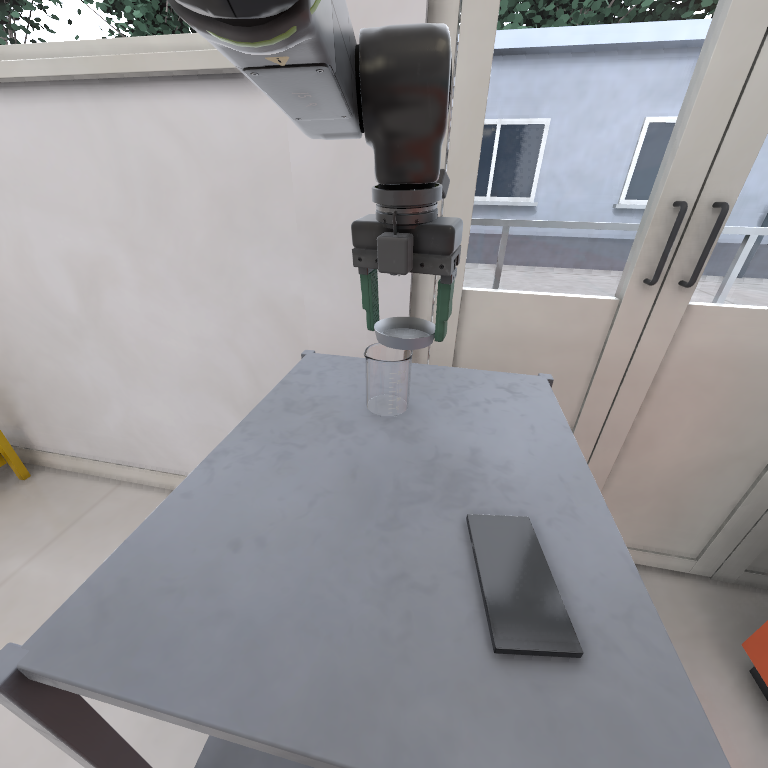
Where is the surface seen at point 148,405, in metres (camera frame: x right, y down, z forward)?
(-0.897, 0.082, 1.285)

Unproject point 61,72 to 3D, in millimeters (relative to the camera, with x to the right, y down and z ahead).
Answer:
(-738, -713, 772)

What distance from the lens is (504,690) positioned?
232mm

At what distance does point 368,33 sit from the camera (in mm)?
256

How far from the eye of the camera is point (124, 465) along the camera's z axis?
1492 millimetres

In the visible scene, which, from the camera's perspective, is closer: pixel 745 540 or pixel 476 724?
pixel 476 724

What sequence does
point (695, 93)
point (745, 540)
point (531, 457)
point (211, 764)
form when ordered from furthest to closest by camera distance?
point (745, 540)
point (695, 93)
point (211, 764)
point (531, 457)

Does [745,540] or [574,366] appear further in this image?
[745,540]

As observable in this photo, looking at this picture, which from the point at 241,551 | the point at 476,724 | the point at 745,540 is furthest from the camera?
the point at 745,540

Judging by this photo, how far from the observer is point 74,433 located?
4.784 ft

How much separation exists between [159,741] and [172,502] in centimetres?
92.0

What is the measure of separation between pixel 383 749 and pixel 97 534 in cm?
159.9

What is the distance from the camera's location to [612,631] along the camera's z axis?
265 millimetres

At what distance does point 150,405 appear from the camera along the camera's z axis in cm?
128.3

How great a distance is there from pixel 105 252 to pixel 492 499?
1254 mm

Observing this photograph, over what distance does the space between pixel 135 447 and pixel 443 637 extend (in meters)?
1.60

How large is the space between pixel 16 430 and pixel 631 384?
7.972ft

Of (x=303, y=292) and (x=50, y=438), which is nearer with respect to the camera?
(x=303, y=292)

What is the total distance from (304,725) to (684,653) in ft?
4.44

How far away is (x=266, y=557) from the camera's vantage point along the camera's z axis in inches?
12.32

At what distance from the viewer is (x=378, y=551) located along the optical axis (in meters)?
0.32

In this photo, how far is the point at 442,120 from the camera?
0.912 feet

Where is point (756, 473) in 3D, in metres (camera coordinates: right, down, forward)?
(1.084, 0.260, 0.982)
